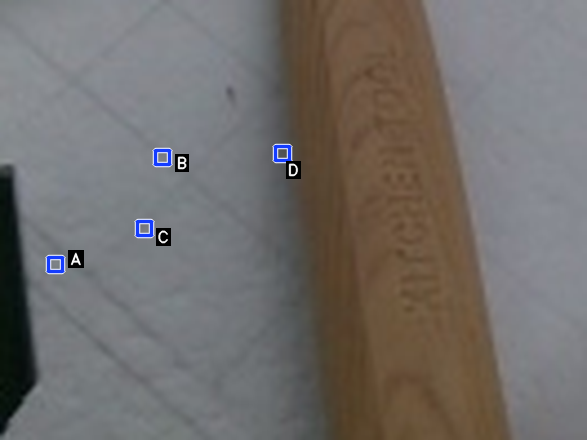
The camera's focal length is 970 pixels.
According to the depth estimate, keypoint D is 14.7 cm from the camera.
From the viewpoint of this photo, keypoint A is 14.1 cm away.
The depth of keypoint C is 14.3 cm.
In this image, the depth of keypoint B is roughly 14.7 cm.
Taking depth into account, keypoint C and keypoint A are 1.3 cm apart.
